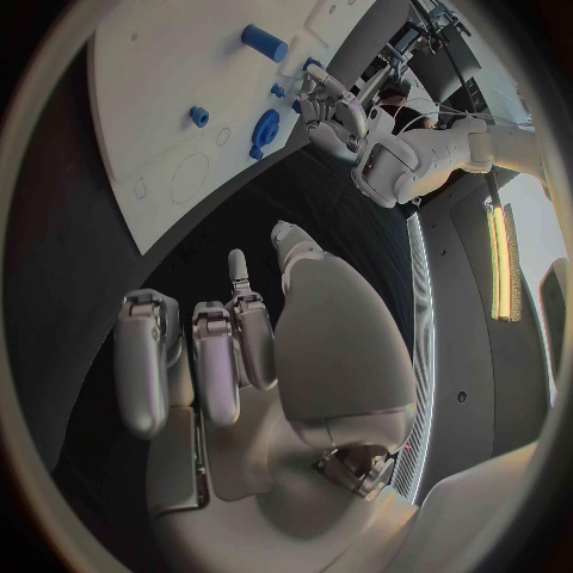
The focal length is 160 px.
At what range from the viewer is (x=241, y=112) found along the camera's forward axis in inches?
6.42

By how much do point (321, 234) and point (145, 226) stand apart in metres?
0.90

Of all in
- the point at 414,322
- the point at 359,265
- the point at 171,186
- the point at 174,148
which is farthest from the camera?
the point at 414,322

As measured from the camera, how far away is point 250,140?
0.23 m

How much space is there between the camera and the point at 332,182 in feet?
3.86

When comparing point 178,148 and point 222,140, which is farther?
point 222,140

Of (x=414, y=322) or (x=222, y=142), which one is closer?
(x=222, y=142)

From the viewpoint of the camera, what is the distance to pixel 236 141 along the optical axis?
0.668ft

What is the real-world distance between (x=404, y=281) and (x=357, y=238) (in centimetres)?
86.3

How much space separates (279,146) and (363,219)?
1.20 meters

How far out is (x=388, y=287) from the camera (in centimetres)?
124.3

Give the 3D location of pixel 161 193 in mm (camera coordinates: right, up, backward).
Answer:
(-136, 84, -142)

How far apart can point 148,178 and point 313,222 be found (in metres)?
0.88

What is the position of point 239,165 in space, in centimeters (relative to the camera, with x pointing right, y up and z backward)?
(-7.9, 18.1, -26.4)

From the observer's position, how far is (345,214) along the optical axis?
114.7 cm

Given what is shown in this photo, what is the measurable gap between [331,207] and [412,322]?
134.3 cm

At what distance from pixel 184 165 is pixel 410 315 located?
1.96 meters

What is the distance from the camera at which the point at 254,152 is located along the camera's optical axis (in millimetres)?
258

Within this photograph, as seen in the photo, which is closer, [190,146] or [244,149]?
[190,146]

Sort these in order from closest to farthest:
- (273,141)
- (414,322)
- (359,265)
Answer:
(273,141)
(359,265)
(414,322)

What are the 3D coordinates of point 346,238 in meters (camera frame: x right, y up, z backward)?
(0.458, 0.272, -1.067)

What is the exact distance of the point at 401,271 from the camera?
1497 mm

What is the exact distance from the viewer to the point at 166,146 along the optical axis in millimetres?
101
